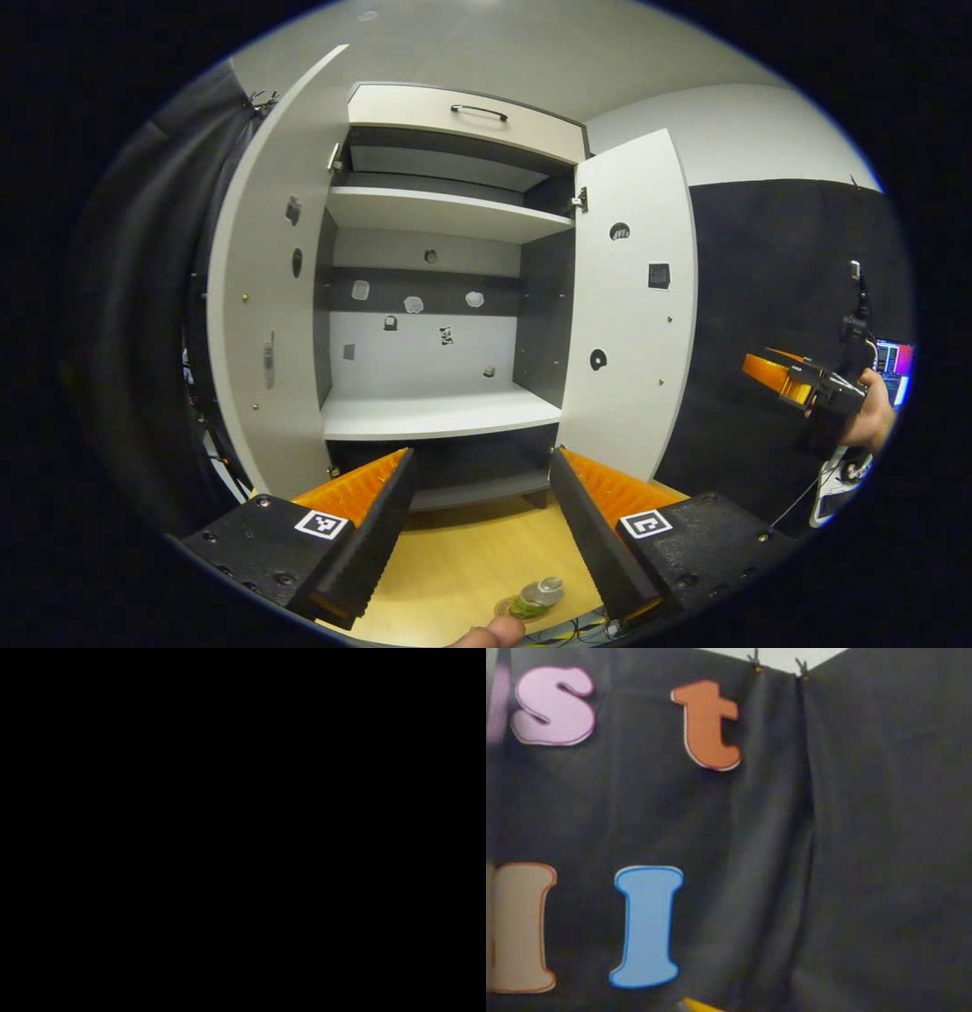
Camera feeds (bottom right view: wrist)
distance from camera to point (490, 873)	62.4 centimeters
depth reading for point (763, 709)	120.0 centimeters
measured depth of point (489, 915)	62.0 centimeters
